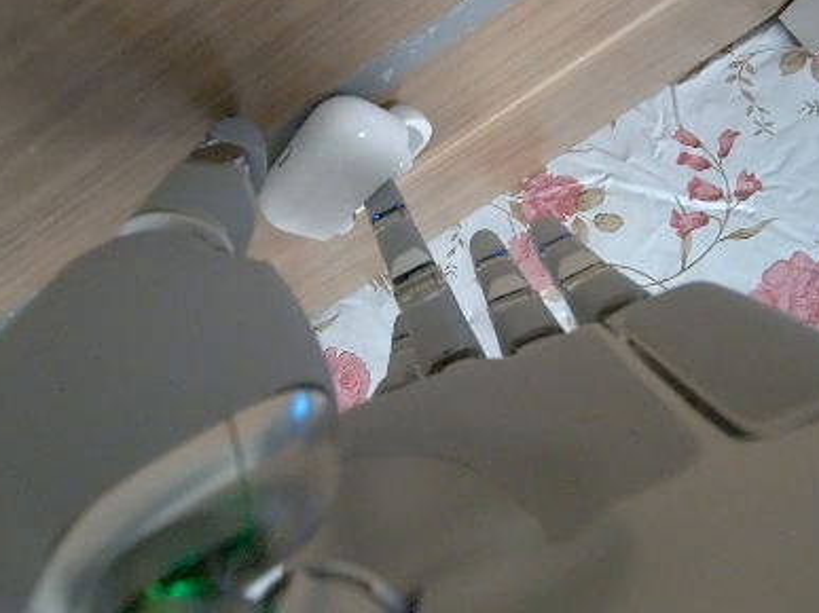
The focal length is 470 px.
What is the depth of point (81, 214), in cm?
13.7
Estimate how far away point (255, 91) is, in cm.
13.4
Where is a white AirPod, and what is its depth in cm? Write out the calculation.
Position in the image: (333, 165)
Endpoints: (277, 227), (391, 108)
Apparent size = √((391 - 277)² + (227 - 108)²) = 165 px
True size ≈ 5.8 cm
Depth = focal length · true size / apparent size = 470 · 5.8 / 165 = 16.5 cm
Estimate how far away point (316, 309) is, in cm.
40.3
